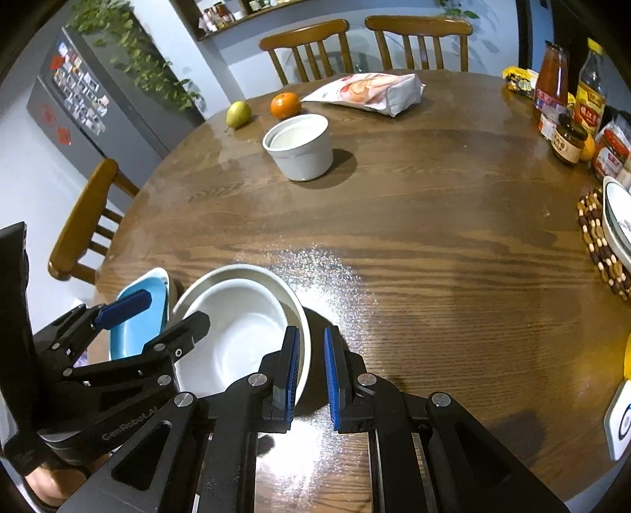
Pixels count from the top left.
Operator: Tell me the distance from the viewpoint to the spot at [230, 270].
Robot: 195 millimeters
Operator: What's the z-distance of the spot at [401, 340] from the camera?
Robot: 185 millimeters
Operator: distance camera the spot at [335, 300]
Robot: 219 millimeters
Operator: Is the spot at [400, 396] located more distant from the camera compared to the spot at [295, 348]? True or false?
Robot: false
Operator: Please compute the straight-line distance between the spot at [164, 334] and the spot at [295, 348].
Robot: 82 millimeters
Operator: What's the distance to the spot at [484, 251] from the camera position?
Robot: 193 millimeters
